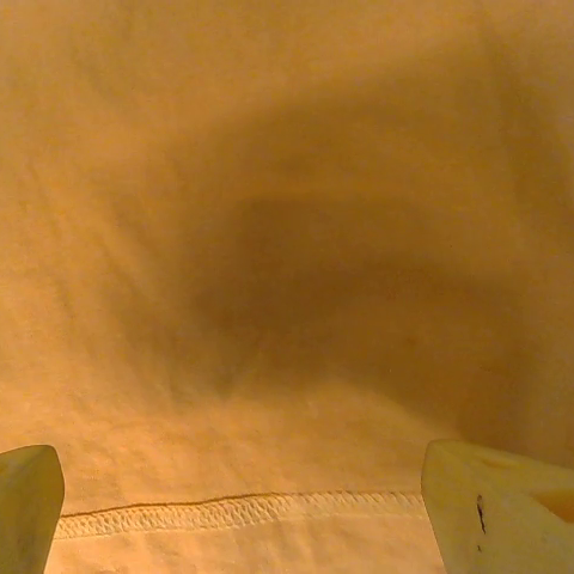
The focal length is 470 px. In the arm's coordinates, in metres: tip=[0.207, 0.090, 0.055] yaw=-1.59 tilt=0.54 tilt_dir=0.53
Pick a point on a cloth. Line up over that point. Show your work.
Cloth: pixel (226, 251)
Spot straight below the gripper: (285, 411)
Offset right in the picture ≈ -0.017 m
Offset up in the picture ≈ 0.047 m
Picture right, in the arm's axes = (cos(yaw), sin(yaw)) = (cos(-1.59), sin(-1.59)) = (-0.019, -1.000)
Picture up, in the arm's axes = (-sin(yaw), cos(yaw)) = (1.000, -0.019)
Move = offset right × picture right + offset up × picture up = -0.017 × (-0.019, -1.000) + 0.047 × (1.000, -0.019) = (0.047, 0.016) m
New position = tip + move = (0.207, 0.090) + (0.047, 0.016) = (0.254, 0.106) m
Distance to move = √(0.047² + 0.016²) = 0.050 m
Already lined up (within 0.02 m)? 0.050 ≥ 0.02, so no
